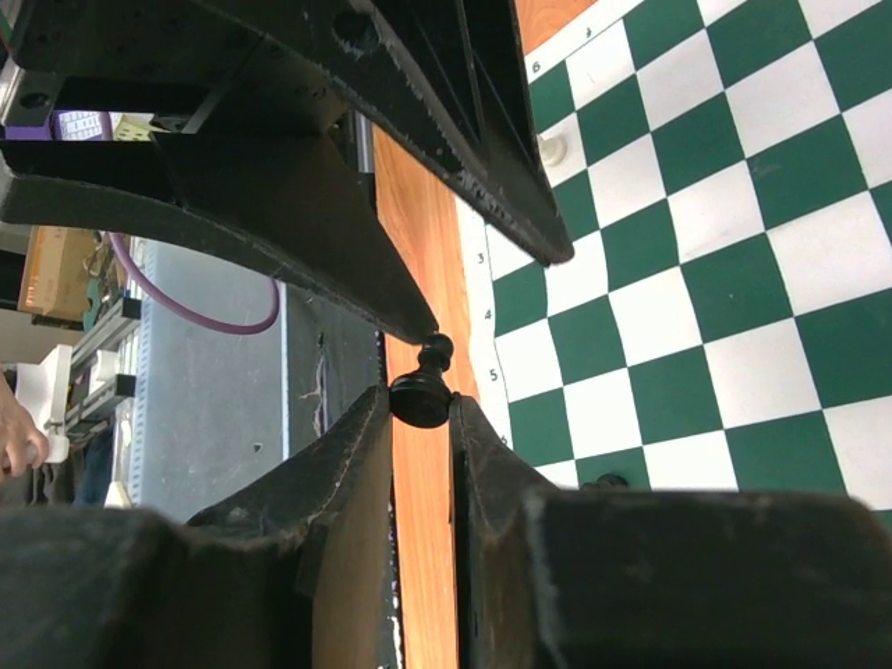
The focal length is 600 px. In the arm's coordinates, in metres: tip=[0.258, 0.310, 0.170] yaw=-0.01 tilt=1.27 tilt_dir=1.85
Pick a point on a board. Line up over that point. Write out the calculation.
Board: at (777, 340)
Where the gripper would land: (679, 442)
Error right in the picture ≈ 0.045 m
Error up in the picture ≈ 0.036 m
Picture right, in the arm's axes = (cos(yaw), sin(yaw)) = (cos(-0.01), sin(-0.01)) = (1.000, -0.010)
Picture up, in the arm's axes = (-sin(yaw), cos(yaw)) = (0.010, 1.000)
Move = error right * picture right + error up * picture up = 0.045 * (1.000, -0.010) + 0.036 * (0.010, 1.000) = (0.045, 0.036) m
Goal = tip + move = (0.258, 0.310) + (0.045, 0.036) = (0.303, 0.346) m
Distance to move = sqrt(0.045^2 + 0.036^2) = 0.058 m
Already lined up (within 0.02 m)? 0.058 >= 0.02, so no
